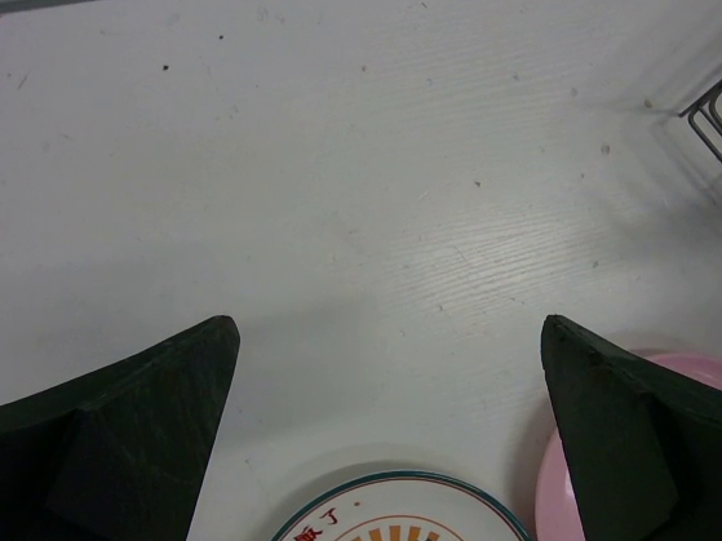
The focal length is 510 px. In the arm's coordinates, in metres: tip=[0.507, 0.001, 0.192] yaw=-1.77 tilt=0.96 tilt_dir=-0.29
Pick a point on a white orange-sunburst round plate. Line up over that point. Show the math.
White orange-sunburst round plate: at (389, 522)
Where the gripper would land: (361, 314)
Error right in the picture ≈ 0.018 m
Error up in the picture ≈ -0.133 m
Picture right, in the arm's axes = (cos(yaw), sin(yaw)) = (cos(-1.77), sin(-1.77)) = (-0.198, -0.980)
Picture up, in the arm's axes = (-sin(yaw), cos(yaw)) = (0.980, -0.198)
Move = error right * picture right + error up * picture up = 0.018 * (-0.198, -0.980) + (-0.133) * (0.980, -0.198) = (-0.134, 0.009) m
Goal = tip + move = (0.507, 0.001) + (-0.134, 0.009) = (0.373, 0.010) m
Length of the move = sqrt((-0.134)^2 + 0.009^2) = 0.134 m
Lined up to begin with (within 0.02 m)? 0.134 >= 0.02, so no
